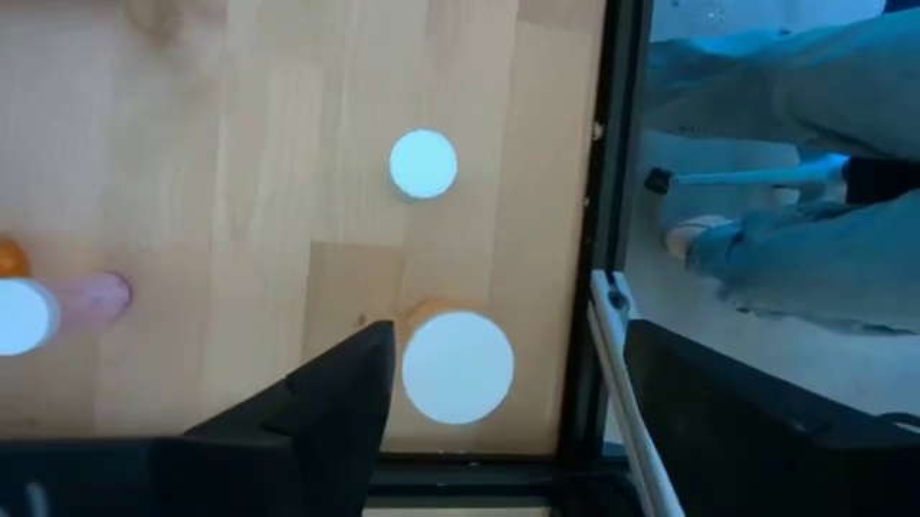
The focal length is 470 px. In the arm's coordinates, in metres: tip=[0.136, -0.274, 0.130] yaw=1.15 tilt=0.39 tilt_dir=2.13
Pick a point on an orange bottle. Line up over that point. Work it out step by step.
Orange bottle: at (456, 364)
Spot straight below the gripper: (446, 306)
Error right in the picture ≈ 0.004 m
Error up in the picture ≈ -0.023 m
Picture right, in the arm's axes = (cos(yaw), sin(yaw)) = (cos(1.15), sin(1.15)) = (0.408, 0.913)
Picture up, in the arm's axes = (-sin(yaw), cos(yaw)) = (-0.913, 0.408)
Move = error right × picture right + error up × picture up = 0.004 × (0.408, 0.913) + (-0.023) × (-0.913, 0.408) = (0.023, -0.006) m
New position = tip + move = (0.136, -0.274) + (0.023, -0.006) = (0.159, -0.280) m
Distance to move = √(0.023² + (-0.006)²) = 0.024 m
Lined up to begin with (within 0.02 m)? 0.024 ≥ 0.02, so no
